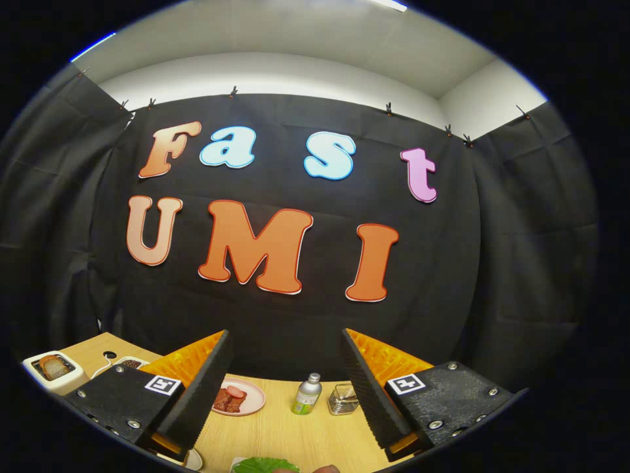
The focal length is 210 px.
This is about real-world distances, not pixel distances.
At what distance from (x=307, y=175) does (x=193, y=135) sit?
55.7 cm

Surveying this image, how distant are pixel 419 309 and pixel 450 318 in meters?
0.206

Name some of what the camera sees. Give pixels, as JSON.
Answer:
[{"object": "greens", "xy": [264, 466]}, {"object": "toaster", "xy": [53, 372]}]

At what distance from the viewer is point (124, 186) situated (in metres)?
0.680

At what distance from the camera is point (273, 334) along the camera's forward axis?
2.150 feet

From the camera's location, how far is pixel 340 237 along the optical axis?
2.339 ft

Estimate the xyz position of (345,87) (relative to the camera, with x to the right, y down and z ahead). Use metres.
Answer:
(0.282, -1.314, 1.256)

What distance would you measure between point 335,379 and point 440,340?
1.592 feet

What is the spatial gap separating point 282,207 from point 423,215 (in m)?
0.538

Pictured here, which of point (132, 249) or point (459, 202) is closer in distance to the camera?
point (132, 249)

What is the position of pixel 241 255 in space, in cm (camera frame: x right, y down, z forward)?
(-24.0, 6.9, 67.1)

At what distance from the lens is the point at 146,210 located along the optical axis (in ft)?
2.218

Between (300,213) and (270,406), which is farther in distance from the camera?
(300,213)

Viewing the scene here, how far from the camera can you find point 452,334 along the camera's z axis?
28.54 inches

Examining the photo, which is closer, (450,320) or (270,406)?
(270,406)

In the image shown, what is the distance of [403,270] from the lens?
0.728 meters

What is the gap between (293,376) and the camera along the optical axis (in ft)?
2.096

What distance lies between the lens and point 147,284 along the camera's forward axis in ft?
2.145
